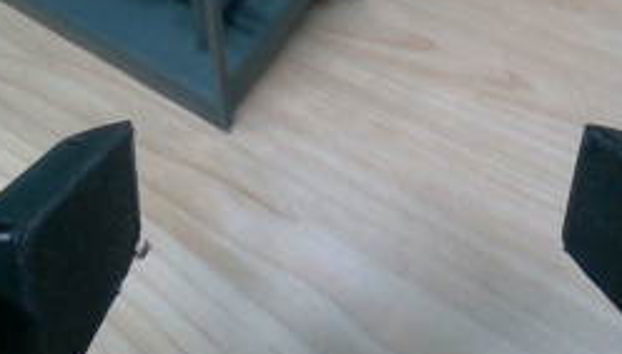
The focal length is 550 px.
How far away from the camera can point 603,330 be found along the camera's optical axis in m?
0.15

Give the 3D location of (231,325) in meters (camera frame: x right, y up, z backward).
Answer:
(-0.021, -0.040, -0.151)

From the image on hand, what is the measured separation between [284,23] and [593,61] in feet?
0.40

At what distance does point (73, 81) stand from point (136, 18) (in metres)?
0.03

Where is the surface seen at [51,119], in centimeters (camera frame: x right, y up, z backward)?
(-9.3, 2.1, -19.1)

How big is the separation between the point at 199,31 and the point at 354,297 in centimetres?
9.9

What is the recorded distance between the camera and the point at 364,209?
0.564 feet

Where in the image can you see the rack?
[181, 18]

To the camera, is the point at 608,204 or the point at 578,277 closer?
the point at 608,204

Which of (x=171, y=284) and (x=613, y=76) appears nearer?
(x=171, y=284)

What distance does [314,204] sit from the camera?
0.566ft

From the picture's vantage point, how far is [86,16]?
0.659 feet

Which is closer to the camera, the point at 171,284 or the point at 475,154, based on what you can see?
the point at 171,284

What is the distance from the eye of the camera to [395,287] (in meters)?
0.16

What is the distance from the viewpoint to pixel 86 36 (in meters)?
0.20

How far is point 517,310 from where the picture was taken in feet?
0.51

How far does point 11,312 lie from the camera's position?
63 millimetres
